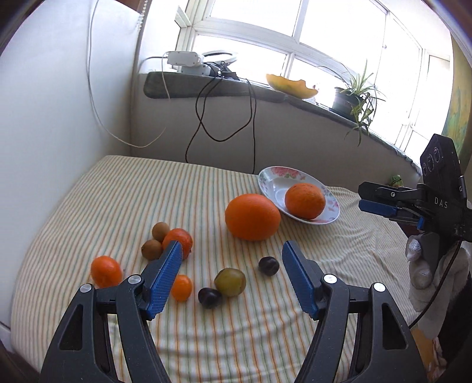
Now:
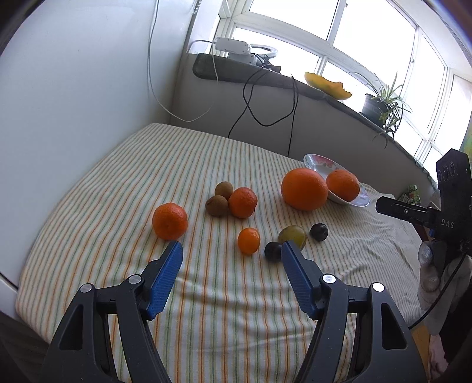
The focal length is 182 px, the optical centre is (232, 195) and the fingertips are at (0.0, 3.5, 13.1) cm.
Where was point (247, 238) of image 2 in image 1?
[175, 288]
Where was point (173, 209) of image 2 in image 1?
[103, 264]
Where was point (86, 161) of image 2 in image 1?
[43, 211]
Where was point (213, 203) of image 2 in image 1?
[145, 249]
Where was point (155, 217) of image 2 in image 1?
[92, 270]
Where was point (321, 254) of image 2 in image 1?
[270, 292]
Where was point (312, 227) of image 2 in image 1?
[260, 261]
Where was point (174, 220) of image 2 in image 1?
[105, 274]
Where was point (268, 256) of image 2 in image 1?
[201, 302]
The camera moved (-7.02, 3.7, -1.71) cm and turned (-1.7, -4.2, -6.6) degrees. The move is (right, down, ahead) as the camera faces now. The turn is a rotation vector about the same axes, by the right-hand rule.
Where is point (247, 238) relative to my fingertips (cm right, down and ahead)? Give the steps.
Match in image 1: (175, 288)
Lens distortion: too large to triangulate
Depth: about 18.1 cm
Right of the camera = (x - centre x) * depth / focal length = (247 - 232) * 18.1 / 182 = 1.5 cm
Down from the camera = (y - centre y) * depth / focal length = (238 - 195) * 18.1 / 182 = 4.3 cm
Offset = (right, down, depth) - fingertips = (1.5, 4.3, 18.1) - (0.0, 3.5, 13.1) = (1.5, 0.8, 5.0) cm
Between the fingers? no
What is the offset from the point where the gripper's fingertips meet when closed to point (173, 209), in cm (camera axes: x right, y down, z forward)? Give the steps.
Match in image 1: (103, 264)
Lens distortion: too large to triangulate
Depth: about 16.6 cm
Right of the camera: about -5.6 cm
Down from the camera: about 1.3 cm
Offset = (right, down, depth) - fingertips = (-5.6, 1.3, 16.6) - (0.0, 3.5, 13.1) = (-5.6, -2.2, 3.5) cm
Between the fingers? no
